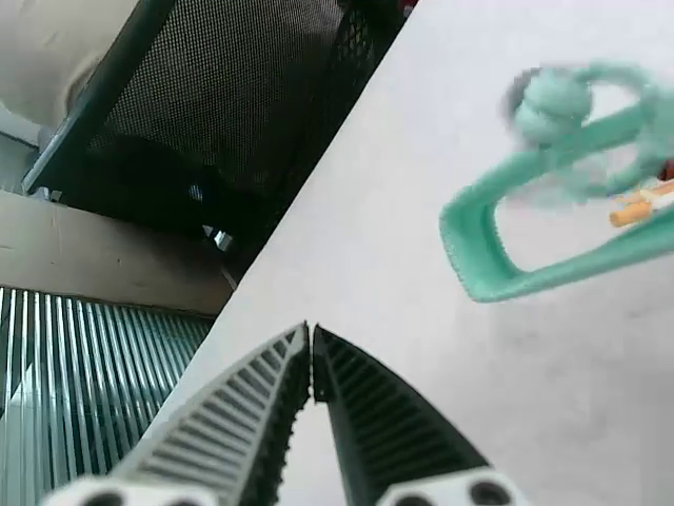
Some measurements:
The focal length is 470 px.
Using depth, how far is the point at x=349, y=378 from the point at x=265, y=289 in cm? They're about 35.1 cm apart.
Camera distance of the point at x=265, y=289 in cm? Estimated at 45.7 cm.
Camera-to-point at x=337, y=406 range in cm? 10.6 cm.
